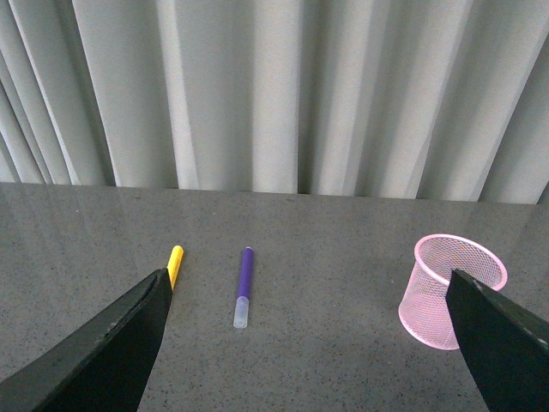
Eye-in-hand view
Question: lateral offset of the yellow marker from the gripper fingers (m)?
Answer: Left: 0.145 m.

